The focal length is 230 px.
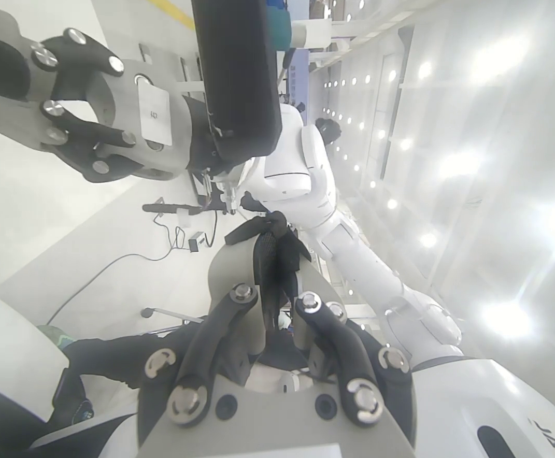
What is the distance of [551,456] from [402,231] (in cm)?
515.5

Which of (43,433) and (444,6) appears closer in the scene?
(43,433)

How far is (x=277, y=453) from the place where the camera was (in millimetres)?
49

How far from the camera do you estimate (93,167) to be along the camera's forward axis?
5.89 inches

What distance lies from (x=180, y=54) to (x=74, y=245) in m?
2.108

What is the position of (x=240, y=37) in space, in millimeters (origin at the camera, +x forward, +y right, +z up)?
(108, -16, 84)

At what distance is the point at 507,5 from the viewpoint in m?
3.018

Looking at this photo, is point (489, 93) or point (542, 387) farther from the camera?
point (489, 93)

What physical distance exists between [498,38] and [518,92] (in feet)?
2.838

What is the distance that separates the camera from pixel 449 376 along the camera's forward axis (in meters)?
0.309

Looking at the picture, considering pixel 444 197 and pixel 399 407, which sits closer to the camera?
pixel 399 407

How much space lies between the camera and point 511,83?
2918mm

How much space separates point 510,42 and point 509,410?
452.7 centimetres

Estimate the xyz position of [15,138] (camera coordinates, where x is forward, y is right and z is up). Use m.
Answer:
(0.133, -0.143, 0.049)

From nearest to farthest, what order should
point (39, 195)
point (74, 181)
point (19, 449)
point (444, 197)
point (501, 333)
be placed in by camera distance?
point (39, 195) → point (74, 181) → point (19, 449) → point (501, 333) → point (444, 197)

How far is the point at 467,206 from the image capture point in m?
3.427

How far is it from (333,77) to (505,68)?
4.741 meters

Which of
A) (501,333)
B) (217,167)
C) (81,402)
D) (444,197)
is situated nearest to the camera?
(217,167)

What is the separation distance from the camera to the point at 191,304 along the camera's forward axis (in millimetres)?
2215

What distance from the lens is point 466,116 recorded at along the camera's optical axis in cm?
349.4

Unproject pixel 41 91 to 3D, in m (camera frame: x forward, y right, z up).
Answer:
(0.131, -0.125, 0.072)

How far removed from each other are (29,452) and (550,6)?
4953 mm

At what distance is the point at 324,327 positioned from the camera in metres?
0.081
